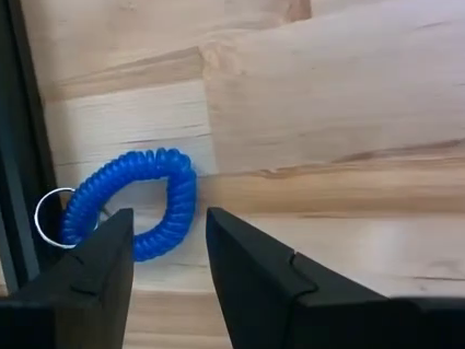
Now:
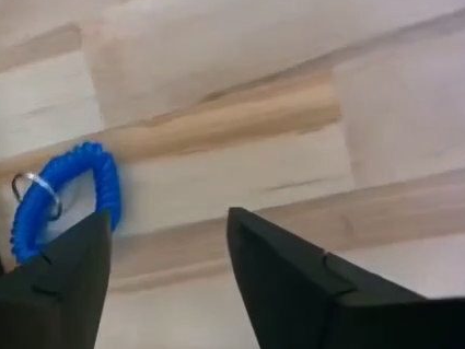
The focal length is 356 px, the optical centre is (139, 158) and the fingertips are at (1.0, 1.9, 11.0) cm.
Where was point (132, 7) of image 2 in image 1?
[272, 38]
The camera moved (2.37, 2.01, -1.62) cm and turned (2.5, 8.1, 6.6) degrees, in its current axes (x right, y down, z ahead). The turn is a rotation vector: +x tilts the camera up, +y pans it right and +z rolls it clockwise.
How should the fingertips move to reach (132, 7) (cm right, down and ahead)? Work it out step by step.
Same point in image 1: (272, 38)
Lens distortion: small
With the camera's turn undone = (272, 38) rotated by (-2.5, -8.1, -6.6) degrees = (203, 48)
Shift in x = 203 - 132 = 71 px
Pixels from centre = 203 - 139 = 64 px
Depth = (focal length * move right - pixels from centre * move ahead) / shift = (356 * 2.37 - 64 * (-1.62)) / 71 = (843.72 - (-103.68)) / 71 = 947.4 / 71 = 13.3 cm
Right of the camera = (x - centre x) * depth / focal length = (132 - 139) * 13.3 / 356 = -0.3 cm
Down from the camera = (y - centre y) * depth / focal length = (7 - 158) * 13.3 / 356 = -5.6 cm
From the fingertips = (right, down, depth) - fingertips = (-0.3, -5.6, 13.3) - (1.0, 1.9, 11.0) = (-1.3, -7.5, 2.3) cm
Between the fingers? no
